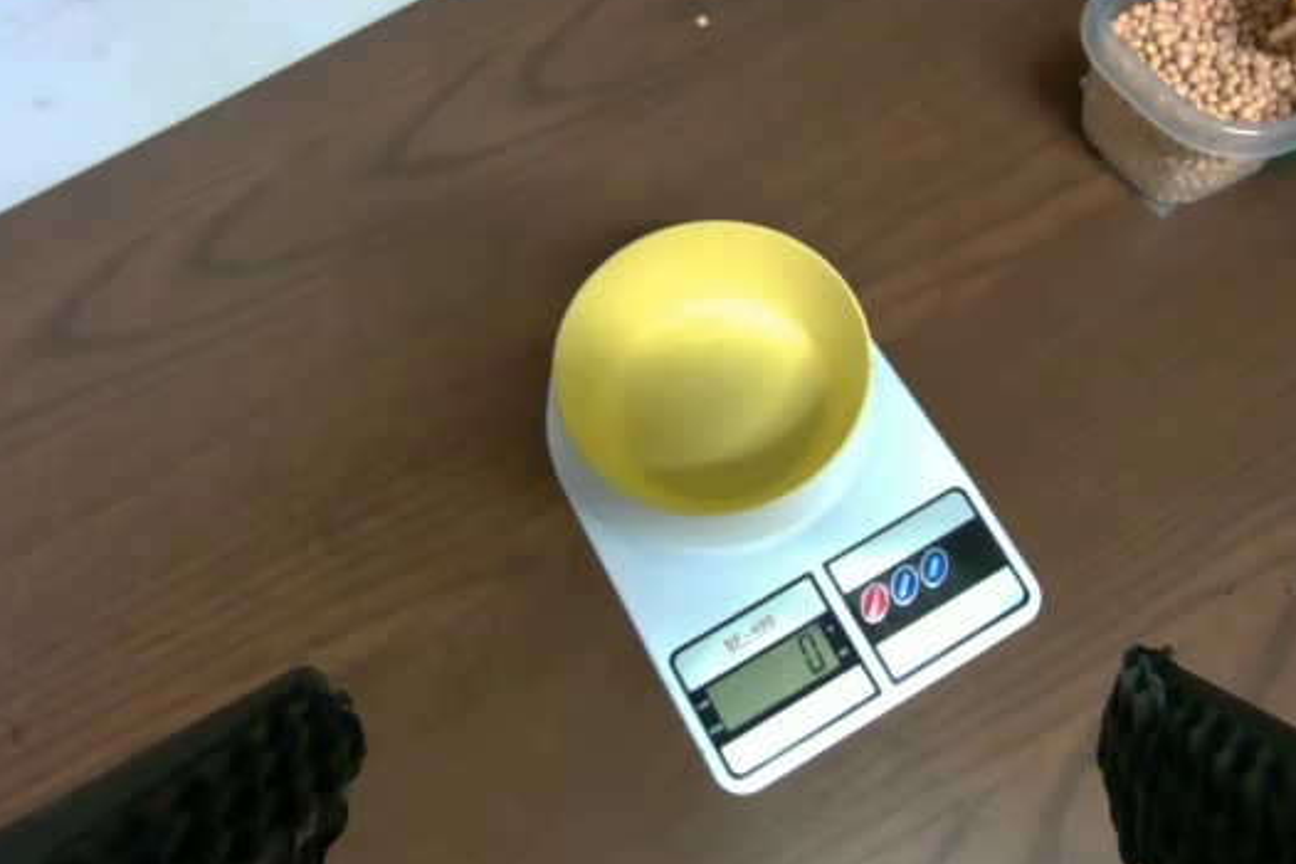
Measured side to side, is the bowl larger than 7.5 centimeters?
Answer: yes
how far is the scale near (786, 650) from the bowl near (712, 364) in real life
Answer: around 12.1 centimeters
